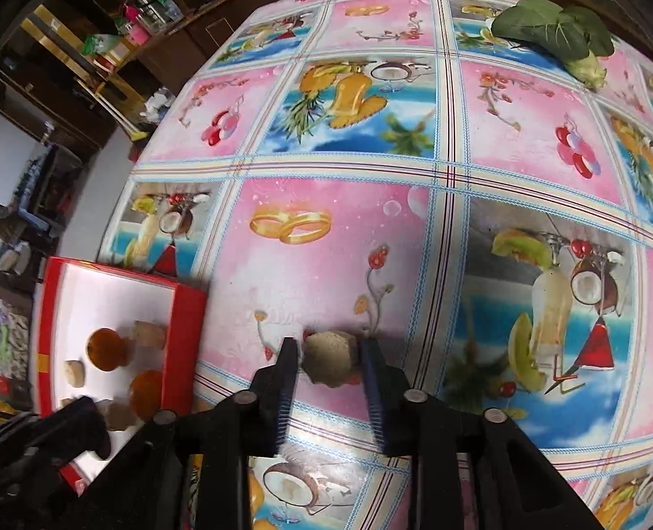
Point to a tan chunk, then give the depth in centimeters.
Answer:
(330, 359), 11.9 centimeters

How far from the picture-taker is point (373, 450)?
0.11 m

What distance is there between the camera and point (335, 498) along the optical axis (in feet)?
0.35

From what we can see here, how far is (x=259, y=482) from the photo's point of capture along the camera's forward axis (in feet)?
0.39

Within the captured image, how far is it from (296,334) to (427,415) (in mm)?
88

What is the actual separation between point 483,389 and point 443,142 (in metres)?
0.14

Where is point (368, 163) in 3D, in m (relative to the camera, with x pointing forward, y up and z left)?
(0.158, 0.062, -0.026)

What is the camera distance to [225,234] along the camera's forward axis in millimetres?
175

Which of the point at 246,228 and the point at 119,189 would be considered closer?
the point at 246,228

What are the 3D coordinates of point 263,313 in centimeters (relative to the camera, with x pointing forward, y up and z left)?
(15.0, -2.7, 3.6)

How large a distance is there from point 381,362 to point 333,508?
97mm

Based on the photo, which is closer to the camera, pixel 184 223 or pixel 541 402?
pixel 541 402

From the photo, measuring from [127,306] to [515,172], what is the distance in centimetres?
29.5

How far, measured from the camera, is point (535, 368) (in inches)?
3.88

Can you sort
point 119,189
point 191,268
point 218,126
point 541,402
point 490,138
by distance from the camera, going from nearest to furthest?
point 541,402, point 490,138, point 191,268, point 218,126, point 119,189

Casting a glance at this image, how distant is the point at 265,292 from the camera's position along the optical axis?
15.4 cm

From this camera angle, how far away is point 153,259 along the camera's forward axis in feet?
0.63

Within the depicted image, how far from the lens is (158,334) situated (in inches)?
6.11
